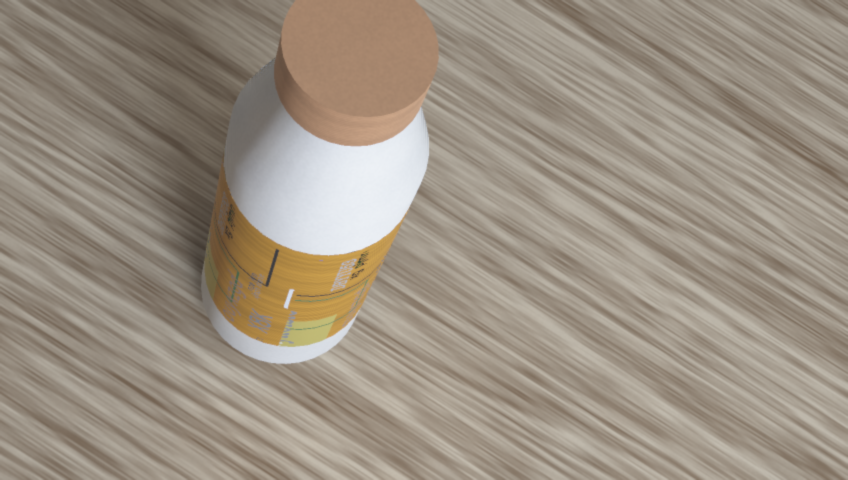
The spot at pixel <271, 303> sits 36 centimeters from the camera.
The bottle @ <318, 175> lies at a distance from the spot at pixel <271, 303> of about 7 centimeters.
Between the bottle @ <318, 175> and the spot at pixel <818, 49>, the more distant from the lens is the spot at pixel <818, 49>.
From the spot at pixel <417, 86> to the spot at pixel <303, 123> it is 2 centimeters.
